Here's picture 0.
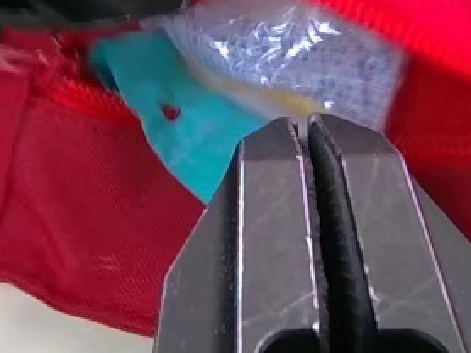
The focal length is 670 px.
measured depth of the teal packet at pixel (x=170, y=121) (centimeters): 12.1
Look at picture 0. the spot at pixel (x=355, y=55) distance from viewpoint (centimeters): 10.5
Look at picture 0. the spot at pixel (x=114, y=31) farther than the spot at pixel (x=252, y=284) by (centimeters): 6.6
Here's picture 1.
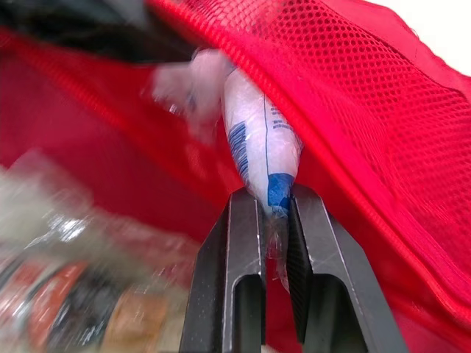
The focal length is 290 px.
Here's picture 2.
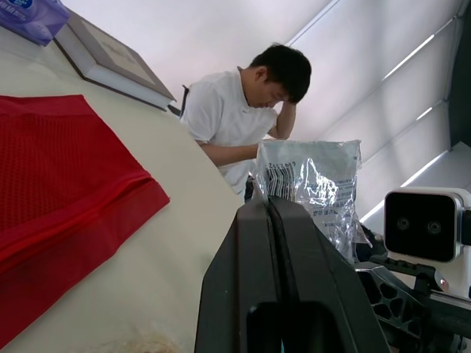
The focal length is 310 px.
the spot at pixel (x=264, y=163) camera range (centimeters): 11.0
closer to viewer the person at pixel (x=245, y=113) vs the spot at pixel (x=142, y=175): spot at pixel (x=142, y=175)
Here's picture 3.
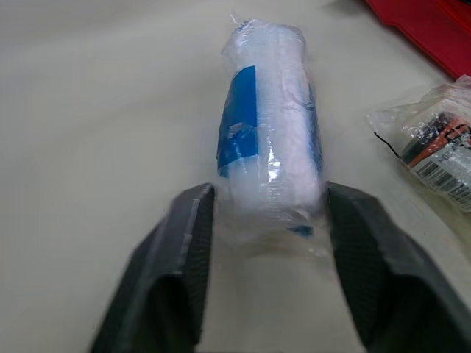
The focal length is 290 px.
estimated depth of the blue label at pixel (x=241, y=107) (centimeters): 10.6
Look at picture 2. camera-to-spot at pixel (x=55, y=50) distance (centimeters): 47.4
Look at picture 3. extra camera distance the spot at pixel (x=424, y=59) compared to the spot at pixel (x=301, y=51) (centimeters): 2.8
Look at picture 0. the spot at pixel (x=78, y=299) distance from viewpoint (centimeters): 12.3
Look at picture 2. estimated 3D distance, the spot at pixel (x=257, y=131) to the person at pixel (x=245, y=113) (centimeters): 9.6
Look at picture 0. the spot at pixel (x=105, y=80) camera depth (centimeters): 13.2
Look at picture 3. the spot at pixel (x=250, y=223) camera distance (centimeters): 9.1
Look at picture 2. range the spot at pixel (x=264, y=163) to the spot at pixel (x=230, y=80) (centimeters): 102.2
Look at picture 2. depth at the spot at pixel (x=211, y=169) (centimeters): 69.2
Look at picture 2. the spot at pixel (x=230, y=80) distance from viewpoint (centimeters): 107.8
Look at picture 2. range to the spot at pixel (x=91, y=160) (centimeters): 31.8
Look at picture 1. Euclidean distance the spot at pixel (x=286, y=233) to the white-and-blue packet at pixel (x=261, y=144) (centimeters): 2.6
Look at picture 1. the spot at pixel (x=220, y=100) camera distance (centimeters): 10.6
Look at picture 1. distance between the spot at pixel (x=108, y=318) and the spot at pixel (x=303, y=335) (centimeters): 6.3
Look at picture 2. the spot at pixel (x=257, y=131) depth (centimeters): 117.8
